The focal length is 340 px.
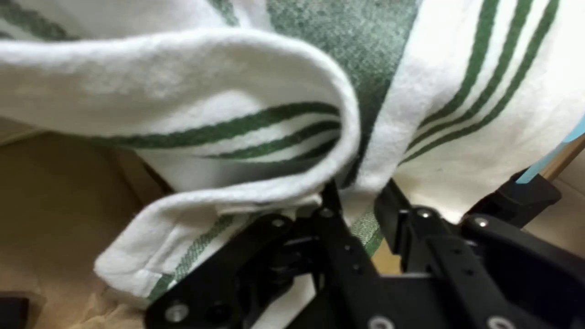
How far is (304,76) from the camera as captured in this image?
97mm

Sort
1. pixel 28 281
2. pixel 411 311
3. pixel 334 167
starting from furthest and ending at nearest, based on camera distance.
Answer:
pixel 28 281 → pixel 334 167 → pixel 411 311

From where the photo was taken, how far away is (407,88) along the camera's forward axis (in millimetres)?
105

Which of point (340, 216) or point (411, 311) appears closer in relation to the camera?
point (411, 311)

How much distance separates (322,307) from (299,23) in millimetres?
74

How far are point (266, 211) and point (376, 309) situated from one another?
6.5 cm

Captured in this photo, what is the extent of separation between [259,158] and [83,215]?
7.6 cm

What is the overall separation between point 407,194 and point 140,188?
0.125 meters

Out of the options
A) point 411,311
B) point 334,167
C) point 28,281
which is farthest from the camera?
point 28,281

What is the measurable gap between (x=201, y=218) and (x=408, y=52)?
0.093 m

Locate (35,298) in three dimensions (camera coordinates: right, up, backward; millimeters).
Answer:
(-109, -56, -141)

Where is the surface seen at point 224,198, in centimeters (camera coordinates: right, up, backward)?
(-2.4, -1.1, -11.4)

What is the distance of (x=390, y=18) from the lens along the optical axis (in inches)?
3.87

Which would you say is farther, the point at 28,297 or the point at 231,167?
the point at 28,297

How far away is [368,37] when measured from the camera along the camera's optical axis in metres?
0.098

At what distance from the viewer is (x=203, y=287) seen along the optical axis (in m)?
0.089

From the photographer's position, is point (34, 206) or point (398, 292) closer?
point (398, 292)

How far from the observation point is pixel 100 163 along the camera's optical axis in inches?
4.88

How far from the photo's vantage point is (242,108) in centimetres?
10.2

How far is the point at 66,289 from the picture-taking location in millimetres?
146

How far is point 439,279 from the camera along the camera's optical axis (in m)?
0.090

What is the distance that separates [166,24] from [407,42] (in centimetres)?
6.8

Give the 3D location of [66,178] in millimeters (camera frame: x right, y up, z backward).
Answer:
(-82, -5, -121)
